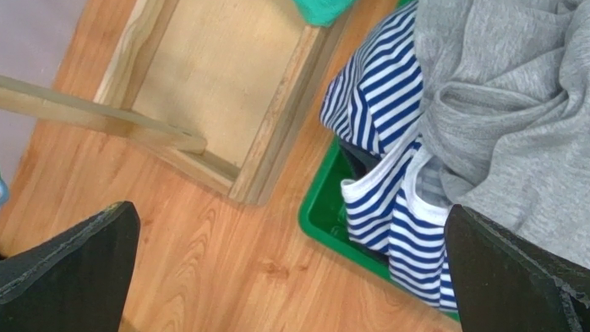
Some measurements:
Pixel x=490, y=213 sits 31 cm from the camera.
The distance from the camera to pixel x=95, y=228 is 12 cm.
The 3D distance between pixel x=372, y=185 and pixel x=112, y=111 comes to 26 cm.
Between pixel x=207, y=212 and pixel x=526, y=48, the one that comes first in depth is pixel x=526, y=48.
The distance from pixel x=526, y=48 to pixel x=490, y=213 is 12 cm.
